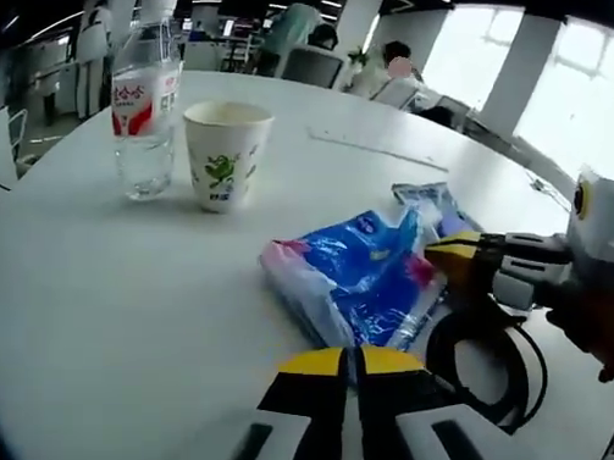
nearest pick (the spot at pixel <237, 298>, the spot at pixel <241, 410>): spot at pixel <241, 410>
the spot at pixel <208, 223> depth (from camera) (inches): 8.0
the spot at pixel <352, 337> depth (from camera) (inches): 5.1
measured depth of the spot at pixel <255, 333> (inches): 5.6
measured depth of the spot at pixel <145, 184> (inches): 7.8
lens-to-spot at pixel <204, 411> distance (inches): 3.9
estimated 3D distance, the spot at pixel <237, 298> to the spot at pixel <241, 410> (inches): 2.8
